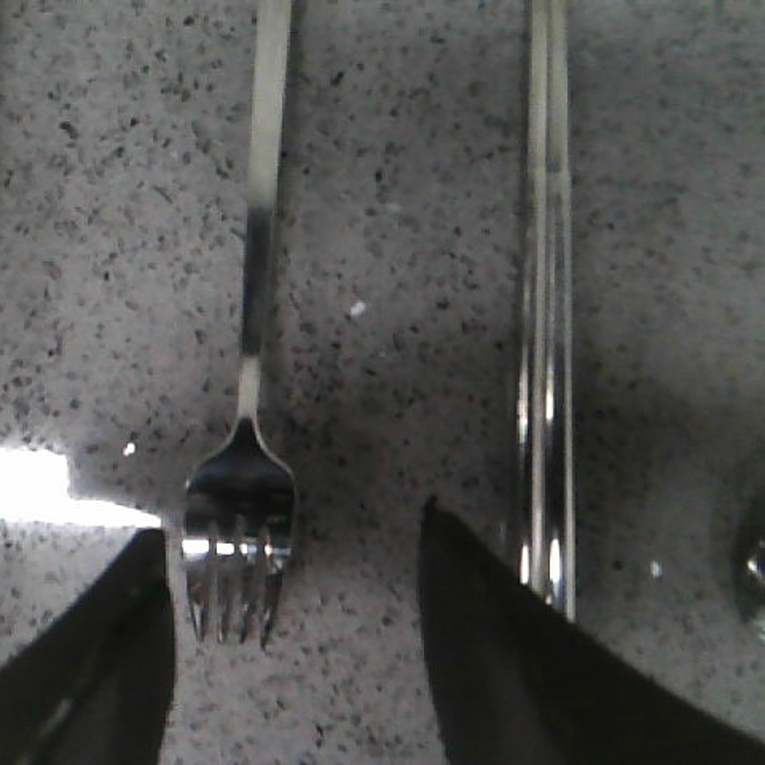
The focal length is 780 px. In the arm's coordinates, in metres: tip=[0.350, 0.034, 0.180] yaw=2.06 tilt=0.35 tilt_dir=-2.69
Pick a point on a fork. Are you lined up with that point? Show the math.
Fork: pixel (243, 494)
Where the gripper would land: (296, 507)
Error right in the image ≈ -0.011 m
Error up in the image ≈ 0.003 m
Image right, in the arm's axes = (cos(yaw), sin(yaw)) = (cos(2.06), sin(2.06)) = (-0.470, 0.883)
Image up, in the arm's axes = (-sin(yaw), cos(yaw)) = (-0.883, -0.470)
Move = error right · image right + error up · image up = -0.011 · (-0.470, 0.883) + 0.003 · (-0.883, -0.470) = (0.003, -0.011) m
Target = tip + move = (0.350, 0.034) + (0.003, -0.011) = (0.353, 0.023) m
Distance to move = √(0.003² + (-0.011)²) = 0.011 m
Lined up (within 0.02 m)? 0.011 < 0.02, so yes
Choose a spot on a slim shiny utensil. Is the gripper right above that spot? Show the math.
Slim shiny utensil: pixel (544, 517)
Where the gripper would land: (296, 507)
Error right in the image ≈ 0.058 m
Error up in the image ≈ -0.006 m
Image right, in the arm's axes = (cos(yaw), sin(yaw)) = (cos(2.06), sin(2.06)) = (-0.470, 0.883)
Image up, in the arm's axes = (-sin(yaw), cos(yaw)) = (-0.883, -0.470)
Move = error right · image right + error up · image up = 0.058 · (-0.470, 0.883) + (-0.006) · (-0.883, -0.470) = (-0.022, 0.054) m
Target = tip + move = (0.350, 0.034) + (-0.022, 0.054) = (0.328, 0.088) m
Distance to move = √((-0.022)² + 0.054²) = 0.058 m
Lined up (within 0.02 m)? 0.058 ≥ 0.02, so no
